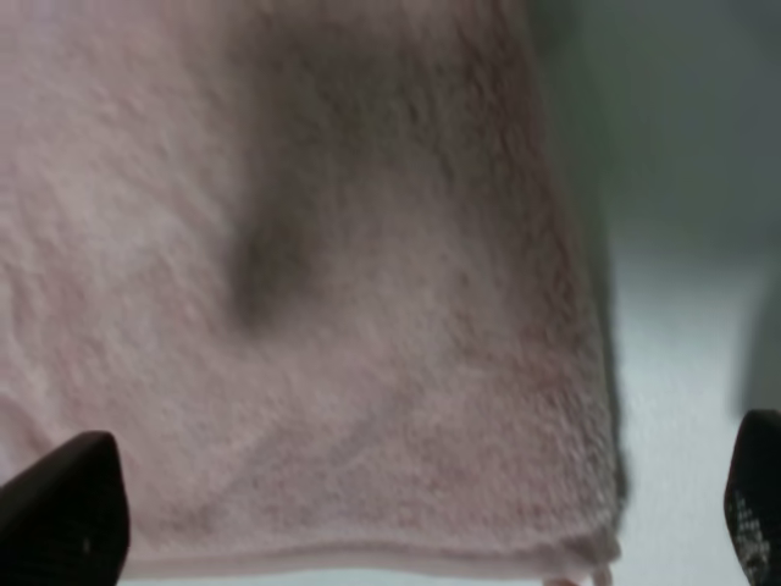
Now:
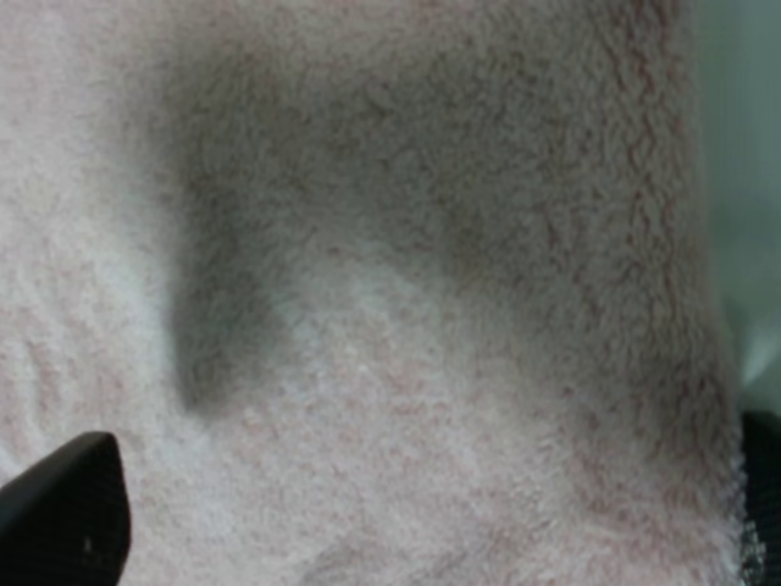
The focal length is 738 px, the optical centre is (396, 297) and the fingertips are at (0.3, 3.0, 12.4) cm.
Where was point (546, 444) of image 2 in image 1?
[429, 307]
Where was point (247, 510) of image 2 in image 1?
[194, 404]
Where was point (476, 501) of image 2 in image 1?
[379, 368]
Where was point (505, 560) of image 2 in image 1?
[403, 414]
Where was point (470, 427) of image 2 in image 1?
[370, 303]
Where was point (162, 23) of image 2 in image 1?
out of view
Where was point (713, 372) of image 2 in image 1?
[551, 224]
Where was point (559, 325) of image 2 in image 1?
[428, 196]
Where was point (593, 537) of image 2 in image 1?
[467, 378]
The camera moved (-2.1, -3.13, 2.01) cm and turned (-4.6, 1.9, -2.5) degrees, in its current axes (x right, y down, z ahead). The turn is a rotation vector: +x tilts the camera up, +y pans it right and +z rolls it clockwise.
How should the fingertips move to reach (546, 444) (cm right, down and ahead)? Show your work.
Same point in image 1: (429, 307)
Lens distortion: small
Without the rotation = (429, 307) rotated by (4.6, -1.9, 2.5) degrees = (405, 249)
Parallax in y = 249 − 444 = -195 px
Pixels from centre = 249 − 297 = -48 px
Depth = (focal length × move down − pixels from centre × move ahead) ÷ parallax = (738 × (-3.13) − (-48) × 2.01) ÷ (-195) = (-2309.94 − (-96.48)) ÷ (-195) = -2213.46 ÷ (-195) = 11.4 cm
Right of the camera = (x − centre x) × depth ÷ focal length = (546 − 396) × 11.4 ÷ 738 = 2.3 cm
Down from the camera = (y − centre y) × depth ÷ focal length = (444 − 297) × 11.4 ÷ 738 = 2.3 cm
Offset = (right, down, depth) − fingertips = (2.3, 2.3, 11.4) − (0.3, 3.0, 12.4) = (2.0, -0.7, -1.0) cm
Between the fingers? maybe
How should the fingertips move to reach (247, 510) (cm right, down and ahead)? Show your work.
Same point in image 1: (194, 404)
Lens distortion: small
Without the rotation = (194, 404) rotated by (4.6, -1.9, 2.5) degrees = (166, 335)
Parallax in y = 335 − 510 = -175 px
Pixels from centre = 335 − 297 = 38 px
Depth = (focal length × move down − pixels from centre × move ahead) ÷ parallax = (738 × (-3.13) − 38 × 2.01) ÷ (-175) = (-2309.94 − 76.38) ÷ (-175) = -2386.32 ÷ (-175) = 13.6 cm
Right of the camera = (x − centre x) × depth ÷ focal length = (247 − 396) × 13.6 ÷ 738 = -2.7 cm
Down from the camera = (y − centre y) × depth ÷ focal length = (510 − 297) × 13.6 ÷ 738 = 3.9 cm
Offset = (right, down, depth) − fingertips = (-2.7, 3.9, 13.6) − (0.3, 3.0, 12.4) = (-3.0, 0.9, 1.2) cm
Between the fingers? maybe
